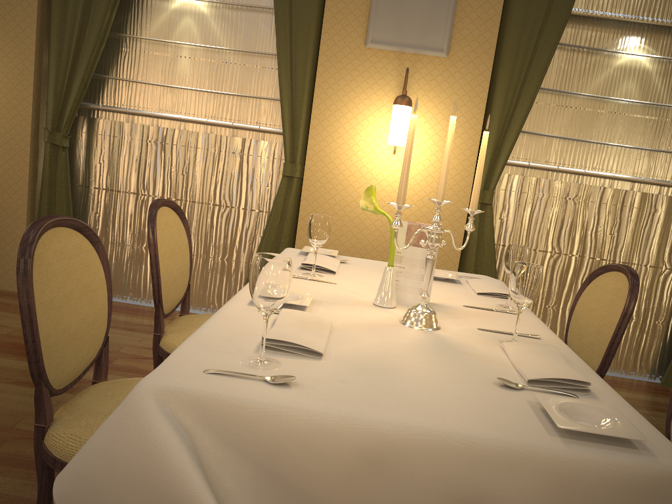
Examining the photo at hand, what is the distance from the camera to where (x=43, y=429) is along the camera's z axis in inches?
55.9

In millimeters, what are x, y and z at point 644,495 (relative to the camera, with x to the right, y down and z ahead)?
(536, 422, 1009)

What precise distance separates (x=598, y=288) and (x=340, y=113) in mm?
2040

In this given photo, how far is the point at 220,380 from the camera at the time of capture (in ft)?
3.59

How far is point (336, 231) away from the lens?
3.82 meters

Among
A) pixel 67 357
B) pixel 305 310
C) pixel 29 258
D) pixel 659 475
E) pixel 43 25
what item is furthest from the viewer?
pixel 43 25

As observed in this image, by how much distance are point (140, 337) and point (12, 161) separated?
157 centimetres

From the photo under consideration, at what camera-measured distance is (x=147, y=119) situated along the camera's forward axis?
4.03 meters

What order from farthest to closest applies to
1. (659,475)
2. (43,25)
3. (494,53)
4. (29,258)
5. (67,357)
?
(43,25) → (494,53) → (67,357) → (29,258) → (659,475)

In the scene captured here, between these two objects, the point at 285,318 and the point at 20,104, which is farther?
the point at 20,104

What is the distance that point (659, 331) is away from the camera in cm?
395

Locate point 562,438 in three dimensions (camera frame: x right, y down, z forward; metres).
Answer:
(0.41, 0.34, 1.05)

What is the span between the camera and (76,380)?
1610 millimetres

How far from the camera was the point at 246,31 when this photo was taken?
390 centimetres

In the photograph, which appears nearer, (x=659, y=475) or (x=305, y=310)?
(x=659, y=475)

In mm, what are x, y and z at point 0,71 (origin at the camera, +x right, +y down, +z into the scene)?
(-2197, -1181, 3816)

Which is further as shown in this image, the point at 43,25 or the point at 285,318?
the point at 43,25

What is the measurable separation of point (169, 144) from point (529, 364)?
3216 mm

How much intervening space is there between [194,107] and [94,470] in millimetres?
3319

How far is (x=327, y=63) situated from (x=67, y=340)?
105 inches

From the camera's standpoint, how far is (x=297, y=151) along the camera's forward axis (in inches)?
149

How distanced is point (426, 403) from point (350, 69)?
2922 millimetres

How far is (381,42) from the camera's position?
361cm
